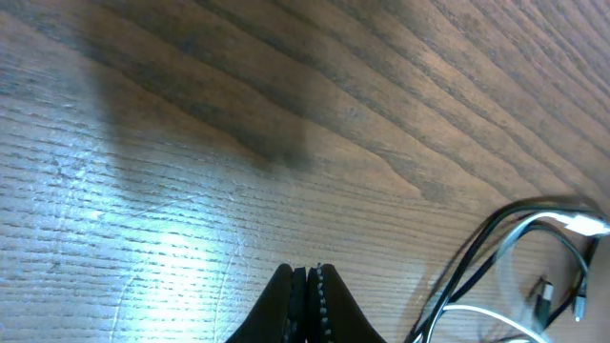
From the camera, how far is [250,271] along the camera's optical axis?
132 millimetres

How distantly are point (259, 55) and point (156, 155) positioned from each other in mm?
47

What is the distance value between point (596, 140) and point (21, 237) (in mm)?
294

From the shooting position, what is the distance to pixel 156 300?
0.121 metres

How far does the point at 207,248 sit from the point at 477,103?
13.8 centimetres

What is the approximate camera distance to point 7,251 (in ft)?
0.312

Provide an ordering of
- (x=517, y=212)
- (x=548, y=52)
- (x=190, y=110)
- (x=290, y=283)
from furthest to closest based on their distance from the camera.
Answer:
(x=517, y=212) → (x=548, y=52) → (x=190, y=110) → (x=290, y=283)

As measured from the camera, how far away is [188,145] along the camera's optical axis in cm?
10.4

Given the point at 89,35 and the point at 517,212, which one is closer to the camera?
the point at 89,35

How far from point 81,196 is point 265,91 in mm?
68

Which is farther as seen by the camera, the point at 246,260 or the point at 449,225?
the point at 449,225

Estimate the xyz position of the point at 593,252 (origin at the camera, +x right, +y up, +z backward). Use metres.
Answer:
(0.237, -0.068, -0.254)

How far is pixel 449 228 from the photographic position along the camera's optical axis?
17.2 cm

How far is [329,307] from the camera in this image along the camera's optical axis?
6.7 cm

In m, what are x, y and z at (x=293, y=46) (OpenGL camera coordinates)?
(-0.005, 0.043, -0.105)

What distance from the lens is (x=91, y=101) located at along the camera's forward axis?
8.9cm

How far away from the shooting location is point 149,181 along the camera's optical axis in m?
0.103

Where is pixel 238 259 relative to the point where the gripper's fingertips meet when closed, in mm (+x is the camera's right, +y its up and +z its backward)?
(-28, -3, -33)

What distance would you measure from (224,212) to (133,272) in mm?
39

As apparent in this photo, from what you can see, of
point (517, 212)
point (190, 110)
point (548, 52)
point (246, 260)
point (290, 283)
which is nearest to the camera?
point (290, 283)

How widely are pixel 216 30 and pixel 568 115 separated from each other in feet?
0.640

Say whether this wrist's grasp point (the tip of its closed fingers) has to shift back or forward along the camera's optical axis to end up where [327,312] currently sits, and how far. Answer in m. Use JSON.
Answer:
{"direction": "back", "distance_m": 0.030}

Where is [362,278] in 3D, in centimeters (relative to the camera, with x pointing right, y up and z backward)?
(2.9, -5.6, -16.1)

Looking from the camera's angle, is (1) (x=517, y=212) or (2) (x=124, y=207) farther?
(1) (x=517, y=212)

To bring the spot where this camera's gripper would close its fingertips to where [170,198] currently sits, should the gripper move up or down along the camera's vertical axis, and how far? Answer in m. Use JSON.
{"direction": "up", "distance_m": 0.024}

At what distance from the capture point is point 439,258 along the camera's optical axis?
0.179 metres

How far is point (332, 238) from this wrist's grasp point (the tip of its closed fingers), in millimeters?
49
